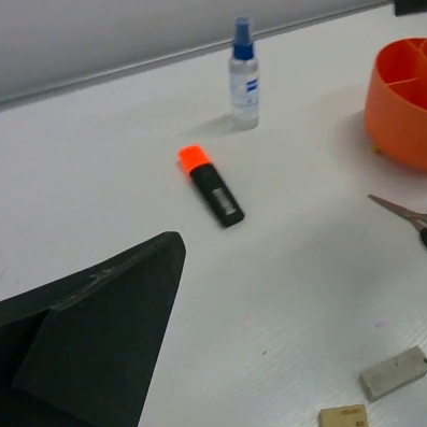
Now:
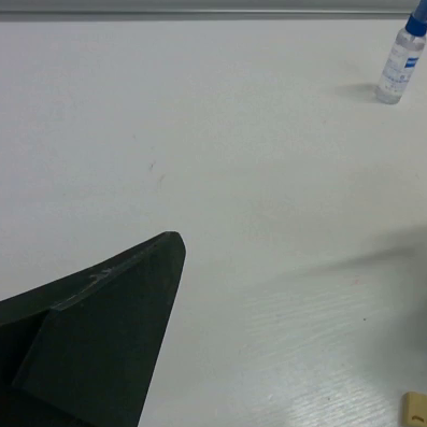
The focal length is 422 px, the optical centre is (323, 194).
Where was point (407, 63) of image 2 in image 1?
[248, 88]
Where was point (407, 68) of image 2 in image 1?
[250, 91]
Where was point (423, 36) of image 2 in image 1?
[253, 57]
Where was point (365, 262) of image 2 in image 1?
[254, 295]
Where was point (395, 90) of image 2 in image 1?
[249, 115]
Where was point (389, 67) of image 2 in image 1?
[234, 95]
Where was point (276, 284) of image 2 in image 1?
[166, 349]
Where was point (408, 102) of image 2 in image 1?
[268, 122]
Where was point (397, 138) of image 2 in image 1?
[263, 160]
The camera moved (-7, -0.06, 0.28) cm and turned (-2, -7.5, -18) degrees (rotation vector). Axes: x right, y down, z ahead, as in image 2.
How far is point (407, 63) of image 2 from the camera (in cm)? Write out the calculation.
Match in image 1: (248, 88)
Lens distortion: small
With the camera's turn undone = (248, 88) rotated by (2, 7.5, 18) degrees = (341, 64)
Parallax in x = 341 - 407 = -66 px
Pixels from centre = 341 - 323 = 18 px
Depth = (focal length · move right - pixels from centre · move ahead) / parallax = (422 · (-7) - 18 · 0.28) / (-66) = (-2954 - 5.04) / (-66) = -2959.04 / (-66) = 44.8 cm
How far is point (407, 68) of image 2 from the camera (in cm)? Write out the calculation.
Match in image 1: (250, 91)
Lens distortion: small
With the camera's turn undone = (250, 91) rotated by (2, 7.5, 18) degrees = (342, 67)
Parallax in x = 342 - 407 = -65 px
Pixels from centre = 342 - 323 = 19 px
Depth = (focal length · move right - pixels from centre · move ahead) / parallax = (422 · (-7) - 19 · 0.28) / (-65) = (-2954 - 5.32) / (-65) = -2959.32 / (-65) = 45.5 cm
